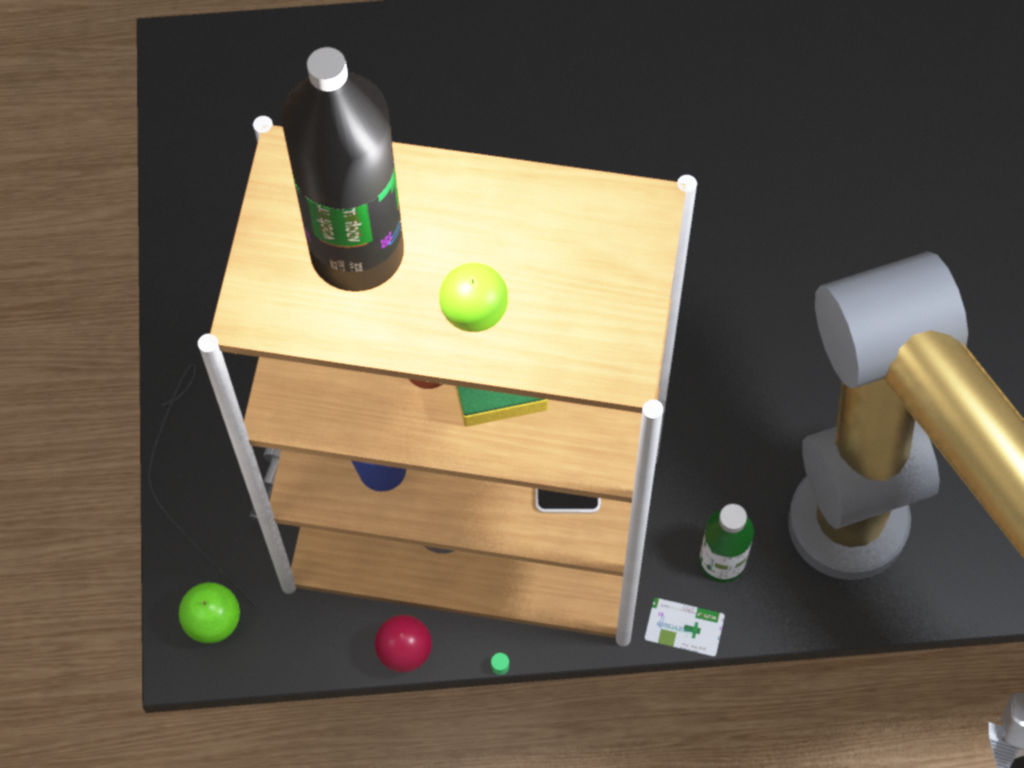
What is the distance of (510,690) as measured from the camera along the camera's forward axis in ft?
10.211

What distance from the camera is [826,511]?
2375 millimetres

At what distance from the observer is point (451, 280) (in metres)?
1.853

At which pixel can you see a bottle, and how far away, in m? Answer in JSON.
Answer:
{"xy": [726, 544], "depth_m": 2.404}

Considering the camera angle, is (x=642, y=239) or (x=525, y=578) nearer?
(x=642, y=239)

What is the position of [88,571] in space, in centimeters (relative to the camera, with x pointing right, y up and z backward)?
(-64.8, -28.7, -319.6)

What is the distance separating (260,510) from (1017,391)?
3.207ft

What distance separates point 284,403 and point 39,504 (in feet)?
4.111

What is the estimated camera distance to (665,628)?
248.4 centimetres

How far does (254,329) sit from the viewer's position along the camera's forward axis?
189.3cm

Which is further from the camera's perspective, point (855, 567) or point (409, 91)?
point (409, 91)

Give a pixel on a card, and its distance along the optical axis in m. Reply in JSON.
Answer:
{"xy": [684, 627], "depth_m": 2.484}

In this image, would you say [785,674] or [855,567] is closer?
[855,567]

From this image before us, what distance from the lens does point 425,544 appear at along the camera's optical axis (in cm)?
228.9

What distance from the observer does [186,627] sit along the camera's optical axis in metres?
2.443

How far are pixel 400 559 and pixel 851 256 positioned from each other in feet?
2.314

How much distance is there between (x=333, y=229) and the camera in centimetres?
180.1

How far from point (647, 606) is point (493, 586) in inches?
7.31

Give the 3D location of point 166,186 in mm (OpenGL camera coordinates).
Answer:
(-453, 259, -2740)
